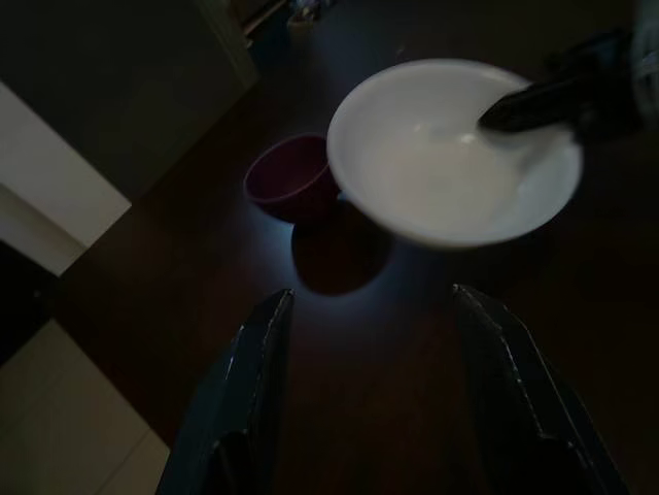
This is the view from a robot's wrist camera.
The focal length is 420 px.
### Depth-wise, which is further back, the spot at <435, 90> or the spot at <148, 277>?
My answer is the spot at <148, 277>.

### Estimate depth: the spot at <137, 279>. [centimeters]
I'd estimate 43.9 cm.

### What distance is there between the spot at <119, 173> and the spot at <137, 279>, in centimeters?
Straight line: 52.2 cm.

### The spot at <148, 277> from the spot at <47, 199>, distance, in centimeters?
Around 51.7 cm, point to point.

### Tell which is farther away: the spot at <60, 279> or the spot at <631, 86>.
The spot at <60, 279>, it's more distant.

